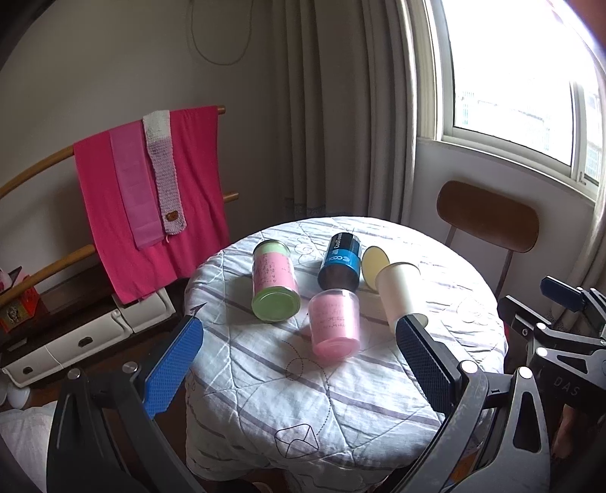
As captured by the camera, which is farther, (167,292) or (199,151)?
(167,292)

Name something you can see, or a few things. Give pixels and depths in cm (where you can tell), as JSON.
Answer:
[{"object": "wooden chair", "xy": [489, 227], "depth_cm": 64.5}, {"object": "white low cabinet", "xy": [83, 333]}, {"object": "pink cup", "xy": [335, 322], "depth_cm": 24.8}, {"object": "striped quilted cloth", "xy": [340, 397], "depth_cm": 21.4}, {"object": "green-and-pink cup", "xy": [274, 287], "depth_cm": 29.4}, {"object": "dark blue cup", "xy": [339, 262], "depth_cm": 34.1}]

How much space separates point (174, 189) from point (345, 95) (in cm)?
91.1

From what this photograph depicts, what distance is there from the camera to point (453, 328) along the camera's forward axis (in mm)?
273

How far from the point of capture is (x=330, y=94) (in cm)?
96.9

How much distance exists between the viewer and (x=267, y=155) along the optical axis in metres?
1.467

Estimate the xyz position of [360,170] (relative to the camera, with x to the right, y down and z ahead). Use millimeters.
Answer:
(291, -368, 1013)

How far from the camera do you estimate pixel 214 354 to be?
0.880 ft

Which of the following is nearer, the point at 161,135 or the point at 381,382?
the point at 381,382

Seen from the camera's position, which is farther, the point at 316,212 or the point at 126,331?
the point at 316,212

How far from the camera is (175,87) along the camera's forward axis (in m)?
0.940

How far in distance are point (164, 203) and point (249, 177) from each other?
65.4cm

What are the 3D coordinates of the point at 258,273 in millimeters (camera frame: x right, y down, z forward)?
(-57, 33, 332)

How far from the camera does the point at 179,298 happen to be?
3.897ft

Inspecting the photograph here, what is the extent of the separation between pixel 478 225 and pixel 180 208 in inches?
49.37

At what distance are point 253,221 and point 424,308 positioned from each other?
1414 mm

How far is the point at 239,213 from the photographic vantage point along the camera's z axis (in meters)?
1.481

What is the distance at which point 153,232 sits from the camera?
917mm
